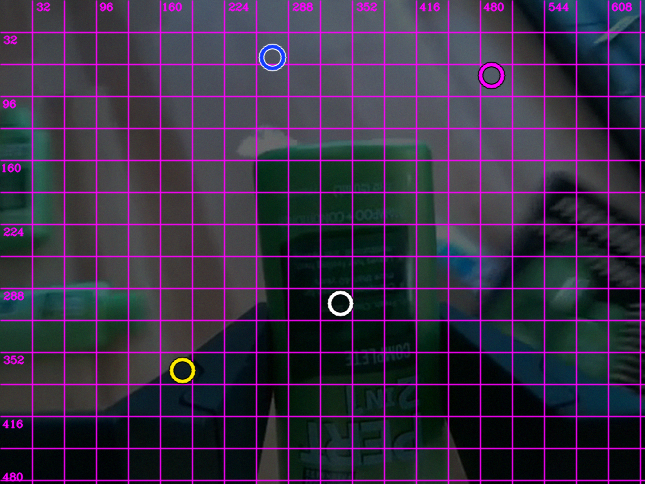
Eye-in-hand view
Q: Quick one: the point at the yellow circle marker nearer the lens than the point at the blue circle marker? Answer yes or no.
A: yes
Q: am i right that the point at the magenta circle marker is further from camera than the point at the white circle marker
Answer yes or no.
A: yes
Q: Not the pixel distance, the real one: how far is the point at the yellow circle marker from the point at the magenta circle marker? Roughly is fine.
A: 0.38m
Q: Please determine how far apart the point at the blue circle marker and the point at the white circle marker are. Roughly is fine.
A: 0.31m
